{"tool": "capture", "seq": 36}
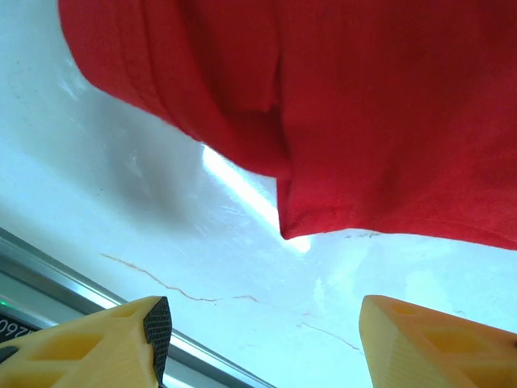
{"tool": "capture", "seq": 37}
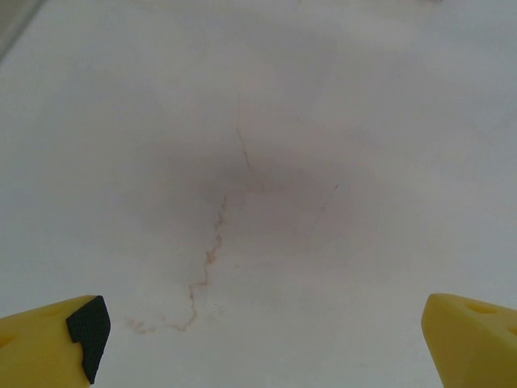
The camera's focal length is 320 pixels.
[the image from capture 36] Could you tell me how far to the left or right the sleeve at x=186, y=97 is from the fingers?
left: 2 centimeters

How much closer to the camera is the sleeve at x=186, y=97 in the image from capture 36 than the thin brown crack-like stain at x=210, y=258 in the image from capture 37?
12 centimeters

